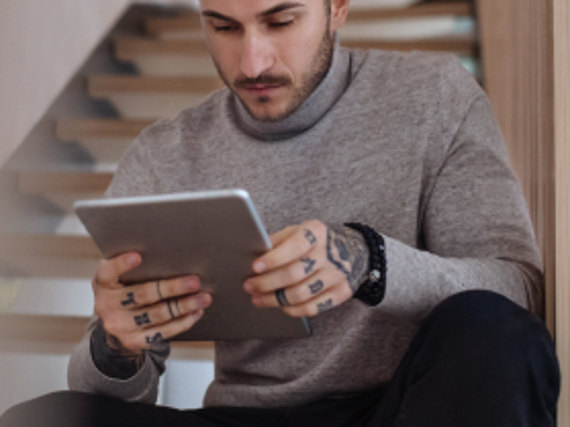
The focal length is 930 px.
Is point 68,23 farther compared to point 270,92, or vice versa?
point 68,23

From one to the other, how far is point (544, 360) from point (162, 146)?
2.01 feet

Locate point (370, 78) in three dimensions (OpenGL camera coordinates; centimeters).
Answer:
(11, 18, -126)

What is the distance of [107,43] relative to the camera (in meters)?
3.00

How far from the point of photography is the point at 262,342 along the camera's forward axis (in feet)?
3.87

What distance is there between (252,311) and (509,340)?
0.25 metres

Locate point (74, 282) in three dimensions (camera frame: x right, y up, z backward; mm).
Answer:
(-614, -203, -2678)

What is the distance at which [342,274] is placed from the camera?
0.90 metres

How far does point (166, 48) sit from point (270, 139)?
1815 mm

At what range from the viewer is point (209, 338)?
105 cm

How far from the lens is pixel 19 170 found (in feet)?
7.20

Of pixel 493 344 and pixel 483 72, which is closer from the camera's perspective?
pixel 493 344

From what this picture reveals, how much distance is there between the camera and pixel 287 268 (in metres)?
0.87

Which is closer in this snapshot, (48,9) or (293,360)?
(293,360)

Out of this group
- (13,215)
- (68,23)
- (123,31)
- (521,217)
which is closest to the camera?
(521,217)

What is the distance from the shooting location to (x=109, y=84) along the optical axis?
8.78 ft

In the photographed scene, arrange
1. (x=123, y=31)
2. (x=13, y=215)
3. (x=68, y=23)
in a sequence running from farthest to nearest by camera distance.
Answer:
1. (x=123, y=31)
2. (x=68, y=23)
3. (x=13, y=215)

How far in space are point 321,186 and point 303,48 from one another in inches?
7.1

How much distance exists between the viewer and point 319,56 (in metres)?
1.22

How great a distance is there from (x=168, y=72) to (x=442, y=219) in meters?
2.13

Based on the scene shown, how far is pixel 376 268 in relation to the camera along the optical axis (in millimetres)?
935

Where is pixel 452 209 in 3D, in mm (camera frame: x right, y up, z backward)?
(192, 6, -1100)

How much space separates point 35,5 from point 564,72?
158 centimetres
